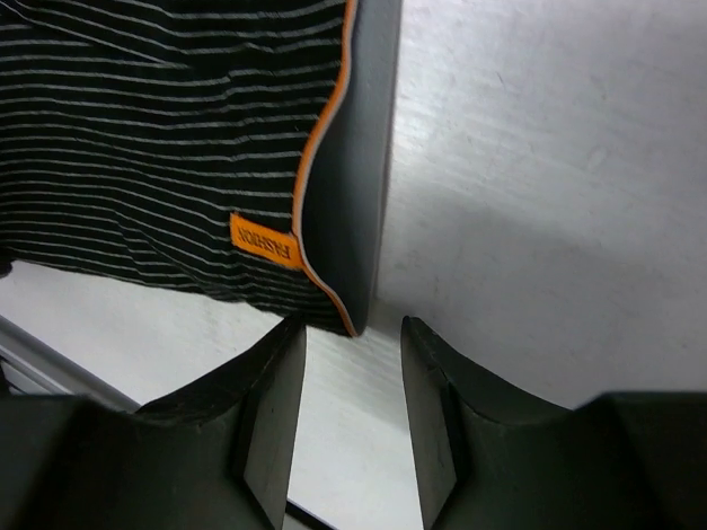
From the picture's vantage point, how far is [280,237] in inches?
5.28

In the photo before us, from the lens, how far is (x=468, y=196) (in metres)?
0.121

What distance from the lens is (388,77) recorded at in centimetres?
11.5

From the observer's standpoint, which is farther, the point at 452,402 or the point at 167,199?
the point at 167,199

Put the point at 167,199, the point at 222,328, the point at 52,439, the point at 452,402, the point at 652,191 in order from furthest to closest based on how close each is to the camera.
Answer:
1. the point at 222,328
2. the point at 167,199
3. the point at 652,191
4. the point at 452,402
5. the point at 52,439

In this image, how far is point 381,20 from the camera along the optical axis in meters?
0.110

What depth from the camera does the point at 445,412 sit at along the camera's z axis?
7.9cm

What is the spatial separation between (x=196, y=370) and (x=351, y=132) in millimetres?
149

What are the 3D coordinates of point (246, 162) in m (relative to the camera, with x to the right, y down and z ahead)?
(-0.033, -0.031, 0.135)

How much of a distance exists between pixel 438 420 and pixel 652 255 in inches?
2.74

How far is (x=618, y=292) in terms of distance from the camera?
11.6 cm

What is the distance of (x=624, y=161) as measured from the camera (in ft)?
0.334

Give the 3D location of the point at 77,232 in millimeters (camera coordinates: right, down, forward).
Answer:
(-122, -14, 194)

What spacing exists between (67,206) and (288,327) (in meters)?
0.126

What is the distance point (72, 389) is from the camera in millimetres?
290

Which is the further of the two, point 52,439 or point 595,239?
point 595,239

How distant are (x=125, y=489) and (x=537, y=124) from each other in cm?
10.7

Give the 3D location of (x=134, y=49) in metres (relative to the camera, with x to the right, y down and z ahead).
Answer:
(-0.069, -0.068, 0.139)

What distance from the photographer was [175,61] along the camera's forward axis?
13.4 centimetres

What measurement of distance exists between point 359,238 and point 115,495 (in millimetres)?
108

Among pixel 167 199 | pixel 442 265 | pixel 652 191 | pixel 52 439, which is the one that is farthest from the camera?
pixel 167 199

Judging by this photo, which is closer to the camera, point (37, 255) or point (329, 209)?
point (329, 209)

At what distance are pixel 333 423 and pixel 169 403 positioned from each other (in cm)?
12.5
